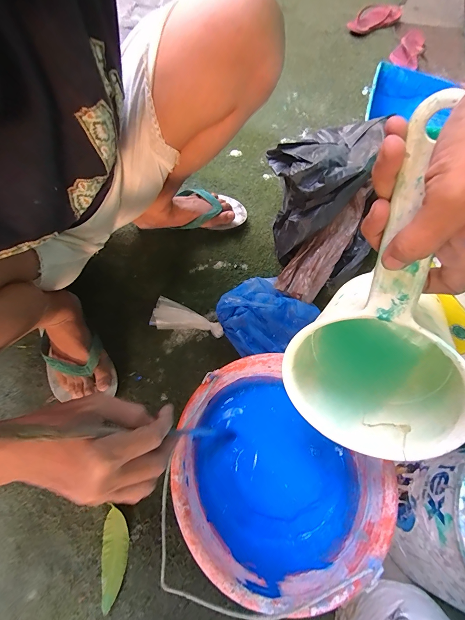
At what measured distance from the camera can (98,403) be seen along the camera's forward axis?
0.236 meters

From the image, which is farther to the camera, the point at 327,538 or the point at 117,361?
the point at 117,361

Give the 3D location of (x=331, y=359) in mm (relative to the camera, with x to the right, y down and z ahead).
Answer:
(115, 58, 340)

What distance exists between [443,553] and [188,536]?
0.262 meters

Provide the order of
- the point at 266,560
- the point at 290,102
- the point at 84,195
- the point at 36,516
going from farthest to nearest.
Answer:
the point at 290,102 > the point at 36,516 > the point at 266,560 > the point at 84,195

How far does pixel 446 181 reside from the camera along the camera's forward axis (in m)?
0.125

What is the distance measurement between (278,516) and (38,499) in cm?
35.1

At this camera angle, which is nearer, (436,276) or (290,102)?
(436,276)

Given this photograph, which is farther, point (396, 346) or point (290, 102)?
point (290, 102)

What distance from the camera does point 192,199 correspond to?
24.77 inches

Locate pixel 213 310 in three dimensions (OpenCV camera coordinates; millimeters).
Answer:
(-36, 0, 562)

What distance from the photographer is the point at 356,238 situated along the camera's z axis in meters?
0.566

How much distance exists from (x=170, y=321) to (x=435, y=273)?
41.4 centimetres

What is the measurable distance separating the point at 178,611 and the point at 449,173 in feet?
1.776

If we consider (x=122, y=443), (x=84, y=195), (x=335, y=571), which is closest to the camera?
(x=122, y=443)

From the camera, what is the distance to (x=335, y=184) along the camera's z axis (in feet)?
1.538

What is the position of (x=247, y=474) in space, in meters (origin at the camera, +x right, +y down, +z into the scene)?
(0.019, 0.215, 0.381)

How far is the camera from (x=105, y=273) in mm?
606

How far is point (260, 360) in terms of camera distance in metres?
0.367

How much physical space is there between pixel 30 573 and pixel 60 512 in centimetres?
6.9

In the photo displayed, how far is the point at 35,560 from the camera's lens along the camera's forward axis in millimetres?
397

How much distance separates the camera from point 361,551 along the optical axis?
29.4 centimetres

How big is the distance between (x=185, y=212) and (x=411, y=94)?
68.0 centimetres
